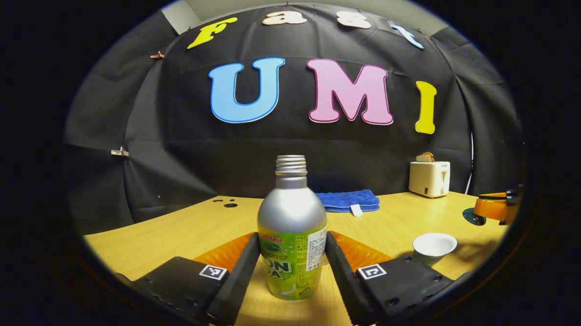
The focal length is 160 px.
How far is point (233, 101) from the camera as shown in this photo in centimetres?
56.3

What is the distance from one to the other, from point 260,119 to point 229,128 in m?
0.136

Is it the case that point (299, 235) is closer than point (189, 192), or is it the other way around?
point (299, 235)

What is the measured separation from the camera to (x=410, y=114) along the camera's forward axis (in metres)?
0.550

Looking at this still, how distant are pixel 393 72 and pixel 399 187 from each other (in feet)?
2.176

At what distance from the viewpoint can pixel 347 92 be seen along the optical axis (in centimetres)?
54.4

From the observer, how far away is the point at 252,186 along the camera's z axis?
2.061 feet

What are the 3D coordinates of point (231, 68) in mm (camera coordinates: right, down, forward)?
(-267, -480, 538)

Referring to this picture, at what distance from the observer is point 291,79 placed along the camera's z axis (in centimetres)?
54.4

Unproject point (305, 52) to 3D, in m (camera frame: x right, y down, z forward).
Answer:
(0.063, -0.559, 0.519)

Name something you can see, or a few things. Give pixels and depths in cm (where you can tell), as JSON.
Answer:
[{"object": "desk", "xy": [176, 232], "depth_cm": 28.9}, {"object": "water bottle", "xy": [291, 237]}, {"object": "open teacup", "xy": [434, 246]}]

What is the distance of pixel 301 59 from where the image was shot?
1.732 ft

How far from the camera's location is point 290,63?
0.532 m

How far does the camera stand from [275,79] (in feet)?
1.787

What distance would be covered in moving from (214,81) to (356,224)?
82.7cm

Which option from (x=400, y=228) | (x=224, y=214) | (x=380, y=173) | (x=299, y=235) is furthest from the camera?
(x=380, y=173)

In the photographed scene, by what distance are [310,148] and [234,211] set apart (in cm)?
39.0

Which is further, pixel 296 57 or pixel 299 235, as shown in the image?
pixel 296 57
